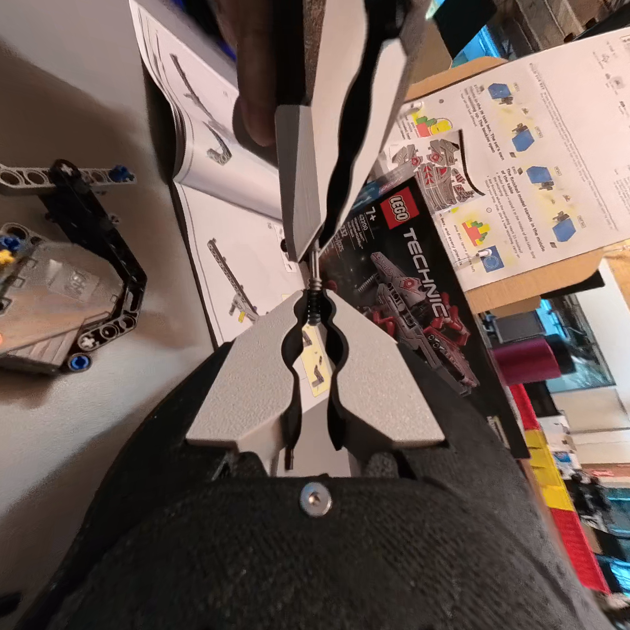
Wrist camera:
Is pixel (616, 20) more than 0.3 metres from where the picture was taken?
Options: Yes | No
Yes
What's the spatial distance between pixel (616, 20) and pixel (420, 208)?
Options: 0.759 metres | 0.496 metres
0.759 metres
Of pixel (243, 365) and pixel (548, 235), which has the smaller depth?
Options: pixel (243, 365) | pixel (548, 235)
pixel (243, 365)
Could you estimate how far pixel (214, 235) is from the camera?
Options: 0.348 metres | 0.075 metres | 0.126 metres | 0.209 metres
0.209 metres
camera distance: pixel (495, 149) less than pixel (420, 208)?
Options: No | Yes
No
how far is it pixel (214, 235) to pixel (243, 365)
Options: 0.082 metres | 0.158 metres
0.158 metres
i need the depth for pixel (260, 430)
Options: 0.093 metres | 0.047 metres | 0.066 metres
0.066 metres
